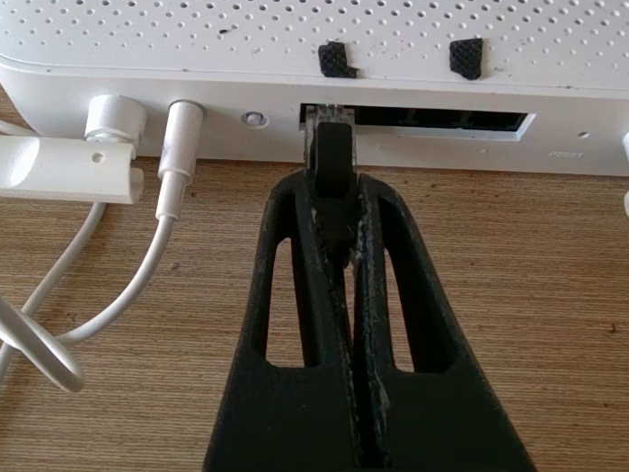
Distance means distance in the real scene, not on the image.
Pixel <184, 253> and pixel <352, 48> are 7.3 centimeters apart.
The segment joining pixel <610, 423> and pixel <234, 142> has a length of 12.2 centimeters.
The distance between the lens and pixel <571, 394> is 15.2 centimeters.
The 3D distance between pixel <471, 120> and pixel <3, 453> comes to 14.7 centimeters.
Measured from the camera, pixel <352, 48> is 14.4 centimeters away.
